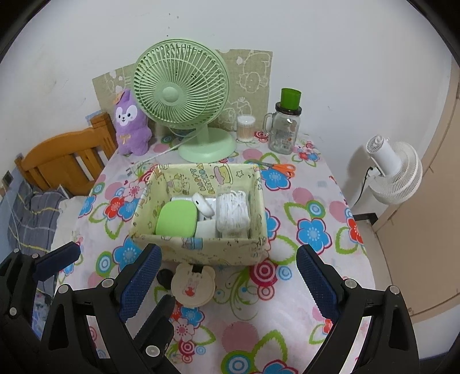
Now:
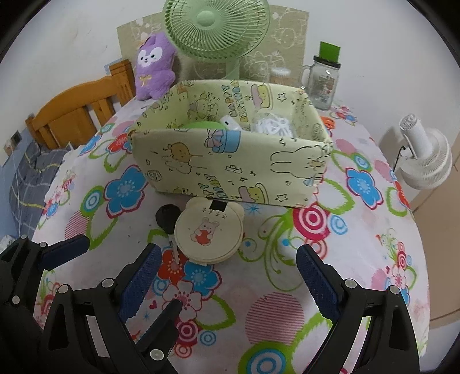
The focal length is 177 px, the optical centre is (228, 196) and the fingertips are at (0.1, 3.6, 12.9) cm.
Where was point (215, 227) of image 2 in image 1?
[196, 284]
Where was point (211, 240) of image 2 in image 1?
[195, 293]
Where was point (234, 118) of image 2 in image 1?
[203, 193]
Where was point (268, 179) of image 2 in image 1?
[226, 256]
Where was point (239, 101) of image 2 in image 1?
[205, 179]
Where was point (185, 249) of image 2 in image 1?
[179, 299]
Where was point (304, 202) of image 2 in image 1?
[255, 263]
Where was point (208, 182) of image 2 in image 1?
[188, 258]
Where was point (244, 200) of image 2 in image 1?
[214, 264]
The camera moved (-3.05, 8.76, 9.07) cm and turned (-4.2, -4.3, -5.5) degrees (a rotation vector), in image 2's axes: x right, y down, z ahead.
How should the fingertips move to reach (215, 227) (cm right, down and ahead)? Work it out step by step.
Same point in image 1: (196, 284)
Lens distortion: too large to triangulate
Depth ≈ 18.6 cm
Right of the camera = (x − centre x) × depth / focal length = (215 − 228) × 18.6 / 177 = -1.4 cm
Down from the camera = (y − centre y) × depth / focal length = (227 − 196) × 18.6 / 177 = 3.3 cm
Offset = (right, down, depth) − fingertips = (-1.4, 3.3, 18.6) − (0.1, 3.6, 12.9) = (-1.5, -0.3, 5.7) cm
If I closed now, would that point be between the fingertips? no
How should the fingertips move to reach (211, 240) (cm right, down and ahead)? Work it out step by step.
Same point in image 1: (195, 293)
Lens distortion: too large to triangulate
Depth ≈ 17.7 cm
Right of the camera = (x − centre x) × depth / focal length = (211 − 228) × 17.7 / 177 = -1.7 cm
Down from the camera = (y − centre y) × depth / focal length = (240 − 196) × 17.7 / 177 = 4.4 cm
Offset = (right, down, depth) − fingertips = (-1.7, 4.4, 17.7) − (0.1, 3.6, 12.9) = (-1.8, 0.8, 4.8) cm
If I closed now, would that point be between the fingertips? no
